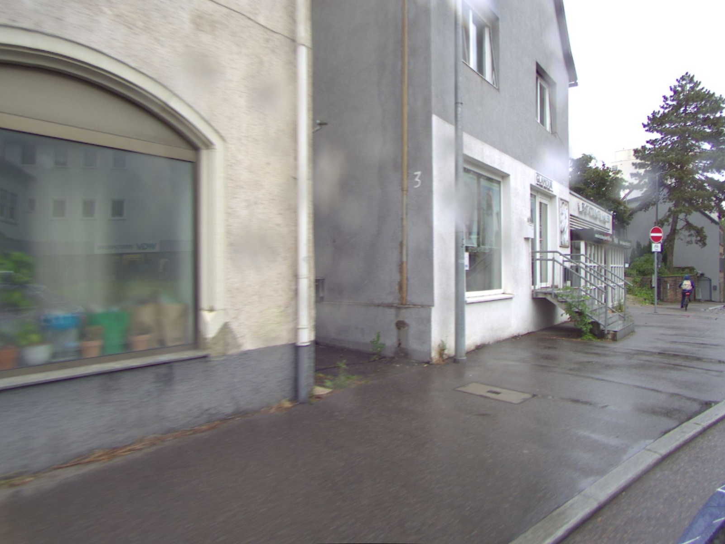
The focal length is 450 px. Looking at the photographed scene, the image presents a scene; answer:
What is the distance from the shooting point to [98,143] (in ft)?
11.5

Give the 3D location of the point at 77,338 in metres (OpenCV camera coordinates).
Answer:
(-2.26, 0.51, 3.63)

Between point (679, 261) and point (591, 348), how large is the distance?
141 ft

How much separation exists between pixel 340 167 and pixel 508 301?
414 centimetres

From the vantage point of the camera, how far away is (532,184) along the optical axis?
1050cm

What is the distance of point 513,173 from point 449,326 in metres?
3.98

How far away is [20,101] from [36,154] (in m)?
0.35

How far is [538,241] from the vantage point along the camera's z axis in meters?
11.0

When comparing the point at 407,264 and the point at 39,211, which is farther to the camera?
the point at 407,264

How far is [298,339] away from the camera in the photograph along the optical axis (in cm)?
809

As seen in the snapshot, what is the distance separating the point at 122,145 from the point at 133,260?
906 millimetres

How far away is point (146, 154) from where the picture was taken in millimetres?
3874

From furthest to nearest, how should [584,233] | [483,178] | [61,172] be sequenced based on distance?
[584,233]
[483,178]
[61,172]

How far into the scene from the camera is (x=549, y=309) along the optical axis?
10997 millimetres

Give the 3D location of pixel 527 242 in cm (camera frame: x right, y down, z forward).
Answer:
(363, -61, 981)

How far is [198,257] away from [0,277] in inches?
55.8

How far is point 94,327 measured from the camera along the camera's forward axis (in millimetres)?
3569

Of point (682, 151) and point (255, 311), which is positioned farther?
point (682, 151)

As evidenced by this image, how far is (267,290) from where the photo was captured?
4.50 m

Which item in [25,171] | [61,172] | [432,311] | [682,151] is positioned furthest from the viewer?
[682,151]

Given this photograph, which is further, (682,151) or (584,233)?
(682,151)

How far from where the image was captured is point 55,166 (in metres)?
3.67

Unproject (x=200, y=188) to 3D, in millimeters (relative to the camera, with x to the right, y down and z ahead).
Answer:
(-1478, -727, 4117)
